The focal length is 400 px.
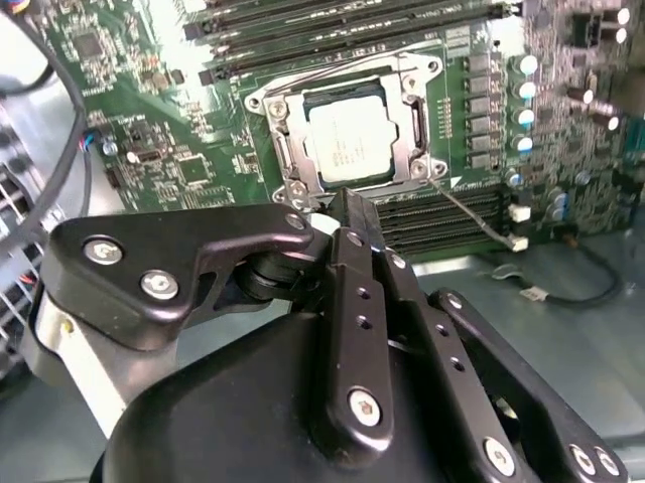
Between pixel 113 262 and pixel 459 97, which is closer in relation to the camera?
pixel 113 262

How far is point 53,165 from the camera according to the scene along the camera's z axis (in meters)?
0.25

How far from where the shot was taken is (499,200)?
0.764 feet

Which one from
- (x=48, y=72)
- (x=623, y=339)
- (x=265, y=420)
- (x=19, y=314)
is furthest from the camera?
(x=19, y=314)

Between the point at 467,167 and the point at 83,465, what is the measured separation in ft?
0.82

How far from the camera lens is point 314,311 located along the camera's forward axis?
0.314 ft

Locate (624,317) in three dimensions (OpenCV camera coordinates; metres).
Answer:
(0.148, 0.038, 0.193)

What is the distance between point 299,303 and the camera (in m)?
0.11

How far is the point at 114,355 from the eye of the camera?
6.8 centimetres

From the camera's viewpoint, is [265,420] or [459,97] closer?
[265,420]

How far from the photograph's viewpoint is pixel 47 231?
0.850 feet

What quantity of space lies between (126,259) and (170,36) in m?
0.17

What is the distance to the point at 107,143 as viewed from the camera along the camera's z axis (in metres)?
0.22

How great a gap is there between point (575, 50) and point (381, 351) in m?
0.20

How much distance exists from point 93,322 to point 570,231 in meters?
0.27

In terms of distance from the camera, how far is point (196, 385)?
61 millimetres

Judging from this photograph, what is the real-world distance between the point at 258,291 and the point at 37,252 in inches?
8.56

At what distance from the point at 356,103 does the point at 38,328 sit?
17.0 cm

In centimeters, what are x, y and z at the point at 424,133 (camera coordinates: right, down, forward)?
(5.5, -5.7, 21.3)

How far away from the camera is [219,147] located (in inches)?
8.87

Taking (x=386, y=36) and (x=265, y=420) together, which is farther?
(x=386, y=36)

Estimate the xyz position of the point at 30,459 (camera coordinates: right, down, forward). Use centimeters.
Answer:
(-14.7, 11.1, 20.0)

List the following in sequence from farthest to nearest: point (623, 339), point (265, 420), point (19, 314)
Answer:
1. point (19, 314)
2. point (623, 339)
3. point (265, 420)
